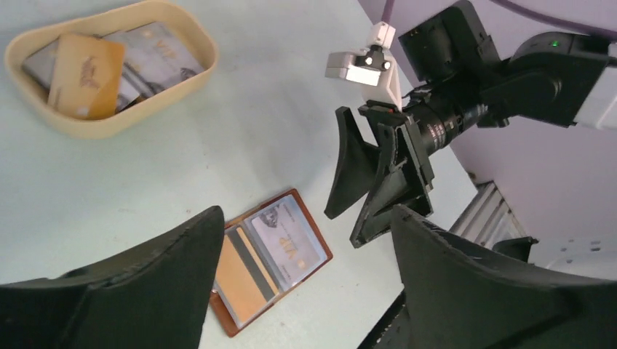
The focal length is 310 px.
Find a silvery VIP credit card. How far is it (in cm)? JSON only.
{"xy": [279, 223], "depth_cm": 37.3}
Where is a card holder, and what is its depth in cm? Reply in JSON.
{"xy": [275, 252], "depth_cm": 35.8}
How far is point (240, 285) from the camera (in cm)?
32.6
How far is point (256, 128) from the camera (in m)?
0.416
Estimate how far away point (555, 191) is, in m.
0.620
